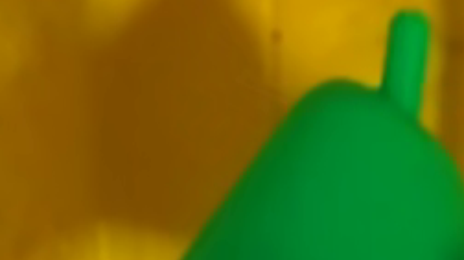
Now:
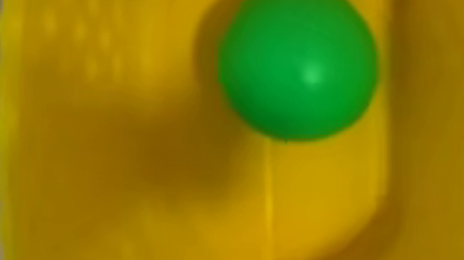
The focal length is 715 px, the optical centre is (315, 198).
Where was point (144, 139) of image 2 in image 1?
[101, 233]
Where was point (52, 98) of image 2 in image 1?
out of view
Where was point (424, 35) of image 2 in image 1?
out of view
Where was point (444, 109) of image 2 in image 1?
out of view
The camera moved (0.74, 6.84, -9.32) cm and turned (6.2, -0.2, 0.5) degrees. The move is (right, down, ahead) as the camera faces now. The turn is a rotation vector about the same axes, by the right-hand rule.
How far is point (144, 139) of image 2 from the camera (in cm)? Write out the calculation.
In image 1: (101, 233)
Lens distortion: too large to triangulate
Depth ≈ 33.7 cm
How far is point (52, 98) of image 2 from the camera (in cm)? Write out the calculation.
In image 1: out of view, so can't triangulate
Depth ≈ 25.7 cm
